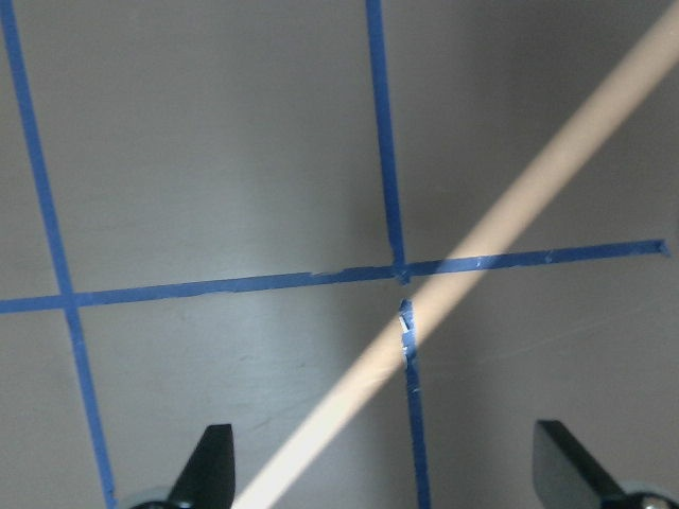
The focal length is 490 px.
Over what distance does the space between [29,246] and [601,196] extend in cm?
40.1

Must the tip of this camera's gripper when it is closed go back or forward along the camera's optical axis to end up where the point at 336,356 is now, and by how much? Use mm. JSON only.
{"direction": "forward", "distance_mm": 199}

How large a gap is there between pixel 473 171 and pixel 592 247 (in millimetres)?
101

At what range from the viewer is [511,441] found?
0.37 meters

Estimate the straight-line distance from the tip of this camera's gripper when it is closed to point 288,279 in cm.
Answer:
20.0

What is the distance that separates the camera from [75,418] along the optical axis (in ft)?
1.21

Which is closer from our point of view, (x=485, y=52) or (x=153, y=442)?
(x=485, y=52)

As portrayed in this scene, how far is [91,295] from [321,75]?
22.3 centimetres

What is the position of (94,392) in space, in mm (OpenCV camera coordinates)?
(-183, 101, 364)

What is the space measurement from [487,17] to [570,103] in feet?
0.26

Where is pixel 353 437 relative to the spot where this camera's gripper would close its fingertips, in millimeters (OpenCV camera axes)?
(-4, 79, 209)

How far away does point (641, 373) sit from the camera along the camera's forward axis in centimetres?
36.1

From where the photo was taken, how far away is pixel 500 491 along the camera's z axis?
377mm

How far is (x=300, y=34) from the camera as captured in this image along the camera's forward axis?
0.32 m

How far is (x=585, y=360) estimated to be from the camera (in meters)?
0.36

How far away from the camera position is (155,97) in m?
0.33

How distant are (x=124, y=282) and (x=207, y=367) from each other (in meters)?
0.09

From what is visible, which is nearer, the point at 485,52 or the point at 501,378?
the point at 485,52

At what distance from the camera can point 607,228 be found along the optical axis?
343 millimetres

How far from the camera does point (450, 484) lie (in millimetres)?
376

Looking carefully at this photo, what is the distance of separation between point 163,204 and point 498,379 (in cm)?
27.0

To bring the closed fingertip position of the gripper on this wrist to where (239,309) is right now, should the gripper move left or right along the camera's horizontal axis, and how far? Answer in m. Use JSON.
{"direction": "left", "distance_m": 0.086}

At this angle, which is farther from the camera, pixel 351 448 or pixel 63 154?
pixel 351 448

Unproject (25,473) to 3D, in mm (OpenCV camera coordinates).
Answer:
(-243, 167, 375)

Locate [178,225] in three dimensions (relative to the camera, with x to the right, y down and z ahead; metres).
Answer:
(-0.114, -0.022, 0.343)
